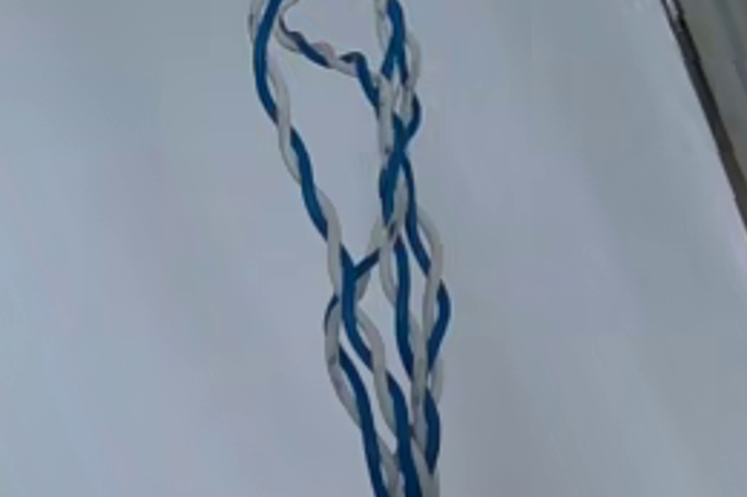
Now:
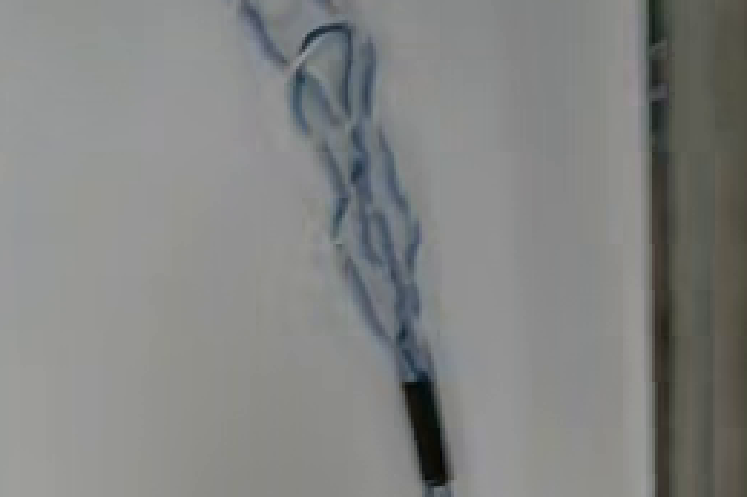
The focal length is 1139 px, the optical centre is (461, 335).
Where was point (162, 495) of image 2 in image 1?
[300, 440]
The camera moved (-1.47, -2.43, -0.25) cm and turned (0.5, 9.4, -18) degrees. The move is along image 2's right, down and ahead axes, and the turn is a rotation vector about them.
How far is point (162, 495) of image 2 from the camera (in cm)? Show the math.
Match in image 1: (300, 440)
Lens distortion: small
Without the rotation = (300, 440) rotated by (-0.5, -9.4, 18) degrees = (78, 367)
Disparity in y = 367 - 495 = -128 px
Pixels from centre = 367 - 335 = 32 px
Depth = (focal length * move down - pixels from centre * move ahead) / disparity = (1139 * (-2.43) - 32 * (-0.25)) / (-128) = (-2767.77 - (-8)) / (-128) = -2759.77 / (-128) = 21.6 cm
